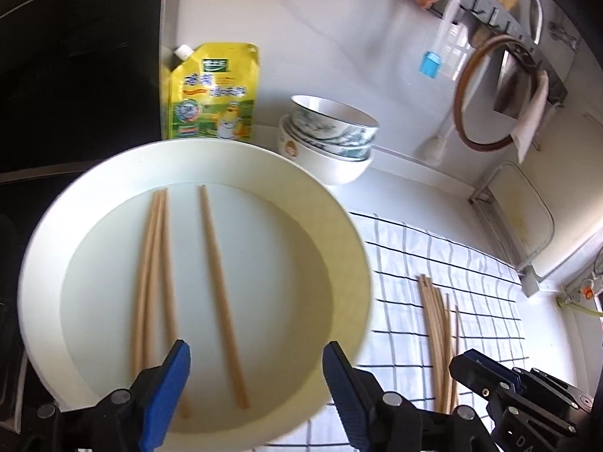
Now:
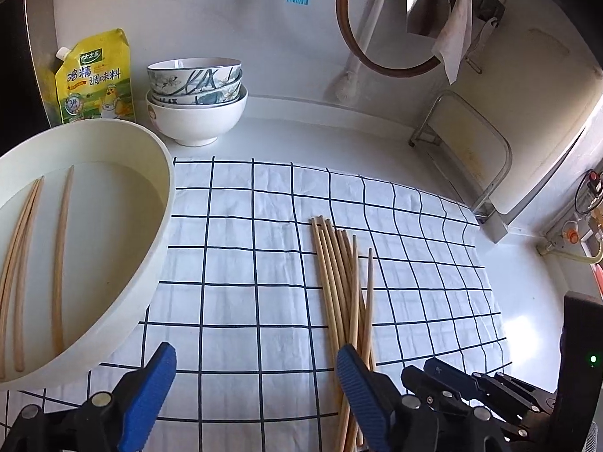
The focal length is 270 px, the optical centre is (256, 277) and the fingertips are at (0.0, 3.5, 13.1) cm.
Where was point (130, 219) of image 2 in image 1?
[293, 263]
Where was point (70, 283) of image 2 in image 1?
[244, 325]
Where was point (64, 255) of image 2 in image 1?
[226, 291]
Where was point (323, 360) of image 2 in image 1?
[429, 391]
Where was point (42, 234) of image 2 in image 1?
[186, 259]
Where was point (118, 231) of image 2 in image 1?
[284, 274]
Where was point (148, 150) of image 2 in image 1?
[312, 196]
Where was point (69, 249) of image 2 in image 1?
[232, 286]
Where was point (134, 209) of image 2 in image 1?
[294, 252]
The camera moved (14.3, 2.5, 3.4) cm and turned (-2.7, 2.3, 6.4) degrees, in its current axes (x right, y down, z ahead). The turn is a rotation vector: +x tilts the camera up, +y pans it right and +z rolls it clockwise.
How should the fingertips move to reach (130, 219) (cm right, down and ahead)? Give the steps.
Same point in image 1: (293, 263)
Lens distortion: too large to triangulate
Estimated depth ≈ 23.1 cm
Right of the camera ≈ -11.9 cm
Down from the camera ≈ -5.5 cm
Offset = (right, down, depth) - fingertips = (-11.9, -5.5, 23.1) - (0.0, 3.5, 13.1) = (-11.9, -9.0, 10.0) cm
Would the fingertips close on that exact spot? no
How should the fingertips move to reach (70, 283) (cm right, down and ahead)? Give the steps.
Same point in image 1: (244, 325)
Lens distortion: too large to triangulate
Estimated depth ≈ 19.1 cm
Right of the camera ≈ -15.9 cm
Down from the camera ≈ 0.5 cm
Offset = (right, down, depth) - fingertips = (-15.9, 0.5, 19.1) - (0.0, 3.5, 13.1) = (-15.9, -3.0, 6.0) cm
Would the fingertips close on that exact spot? no
